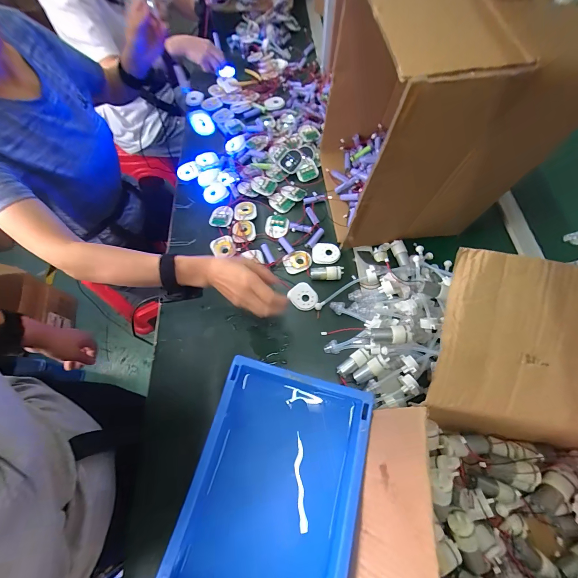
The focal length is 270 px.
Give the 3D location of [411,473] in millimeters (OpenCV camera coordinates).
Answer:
(133, 201, 298)

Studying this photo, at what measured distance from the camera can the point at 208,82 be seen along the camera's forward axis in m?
0.91

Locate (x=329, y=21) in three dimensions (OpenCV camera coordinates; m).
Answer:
(0.094, -0.615, 0.632)

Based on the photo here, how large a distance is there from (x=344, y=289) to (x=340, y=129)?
377 millimetres

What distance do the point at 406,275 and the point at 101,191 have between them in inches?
29.21

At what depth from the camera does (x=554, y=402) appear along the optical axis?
1.034 feet

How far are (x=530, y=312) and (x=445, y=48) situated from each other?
1.929 feet

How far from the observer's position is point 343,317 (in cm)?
51.9

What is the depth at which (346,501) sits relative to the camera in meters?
0.37

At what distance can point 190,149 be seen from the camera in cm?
120.3

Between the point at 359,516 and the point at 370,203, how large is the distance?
0.44m

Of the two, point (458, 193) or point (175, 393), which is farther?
point (175, 393)

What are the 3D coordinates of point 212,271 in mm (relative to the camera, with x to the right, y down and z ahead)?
(-121, -27, 431)

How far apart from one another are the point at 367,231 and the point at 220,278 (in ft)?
0.98

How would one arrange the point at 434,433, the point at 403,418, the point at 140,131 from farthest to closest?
1. the point at 140,131
2. the point at 434,433
3. the point at 403,418

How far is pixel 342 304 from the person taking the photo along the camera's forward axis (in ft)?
1.69

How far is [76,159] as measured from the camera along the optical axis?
56.9 cm

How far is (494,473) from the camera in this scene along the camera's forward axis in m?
0.40

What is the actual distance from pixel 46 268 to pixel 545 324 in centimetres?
223.9

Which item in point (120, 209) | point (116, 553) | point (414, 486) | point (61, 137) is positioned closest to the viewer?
point (414, 486)

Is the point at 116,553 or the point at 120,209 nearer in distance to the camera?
the point at 116,553

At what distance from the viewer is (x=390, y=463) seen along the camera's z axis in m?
0.33

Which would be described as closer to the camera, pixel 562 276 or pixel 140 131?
pixel 562 276
